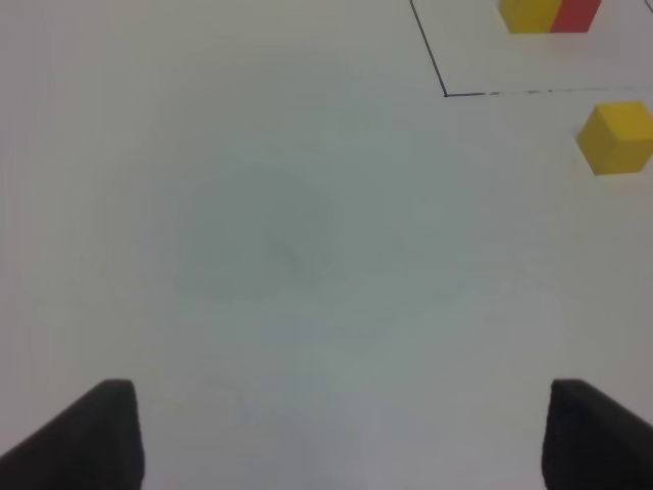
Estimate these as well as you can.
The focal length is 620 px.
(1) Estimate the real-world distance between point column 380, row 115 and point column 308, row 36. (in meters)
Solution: approximately 0.119 meters
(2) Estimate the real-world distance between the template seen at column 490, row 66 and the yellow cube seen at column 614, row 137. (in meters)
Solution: approximately 0.140 meters
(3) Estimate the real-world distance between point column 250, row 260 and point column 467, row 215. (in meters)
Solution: approximately 0.164 meters
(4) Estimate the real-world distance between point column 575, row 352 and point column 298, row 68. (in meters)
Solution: approximately 0.326 meters
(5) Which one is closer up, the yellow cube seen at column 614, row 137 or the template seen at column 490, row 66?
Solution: the yellow cube
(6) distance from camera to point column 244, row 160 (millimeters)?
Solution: approximately 487 millimeters
